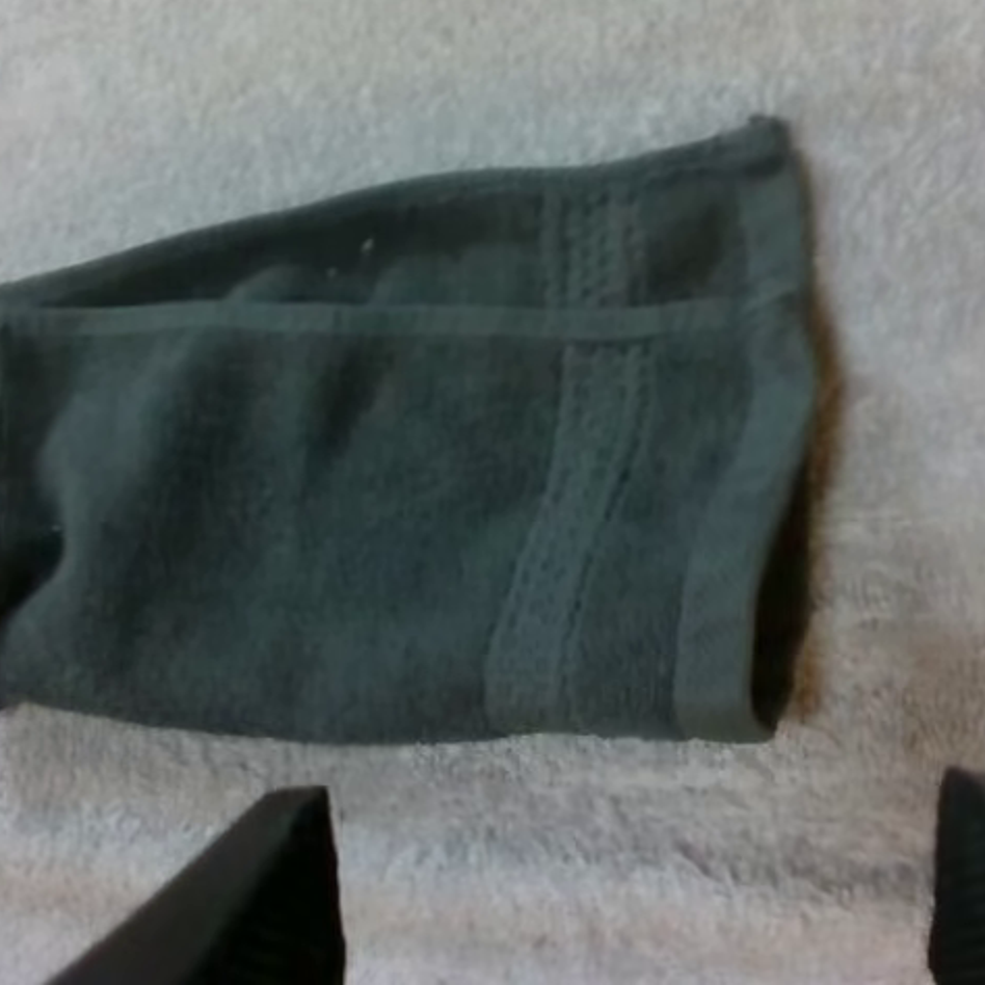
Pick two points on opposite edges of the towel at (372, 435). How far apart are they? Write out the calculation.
Actual span ≈ 15.5 cm
Edges: (370, 192), (376, 740)
Span in the image = √((376 - 370)² + (740 - 192)²) = 548 px
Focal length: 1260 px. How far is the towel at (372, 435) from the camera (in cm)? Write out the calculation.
Depth = focal length × actual span / span in the image = 1260 × 15.5 / 548 = 35.6 cm
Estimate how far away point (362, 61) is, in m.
0.382
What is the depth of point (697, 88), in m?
0.335
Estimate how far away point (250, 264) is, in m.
0.379
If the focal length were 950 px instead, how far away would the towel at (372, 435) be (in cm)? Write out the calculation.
Depth = focal length × actual span / span in the image = 950 × 15.5 / 548 = 26.9 cm
